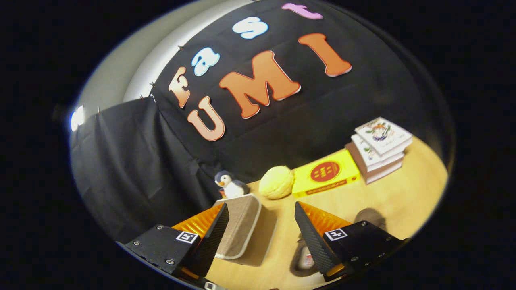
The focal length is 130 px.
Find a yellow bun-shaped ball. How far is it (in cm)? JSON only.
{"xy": [276, 182], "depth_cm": 49.5}
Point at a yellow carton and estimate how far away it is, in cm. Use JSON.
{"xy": [332, 171], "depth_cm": 44.4}
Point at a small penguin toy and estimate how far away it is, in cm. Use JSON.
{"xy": [235, 187], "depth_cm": 66.6}
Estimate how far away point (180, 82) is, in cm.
74.7
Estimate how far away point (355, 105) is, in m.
0.502
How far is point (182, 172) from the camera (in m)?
0.942
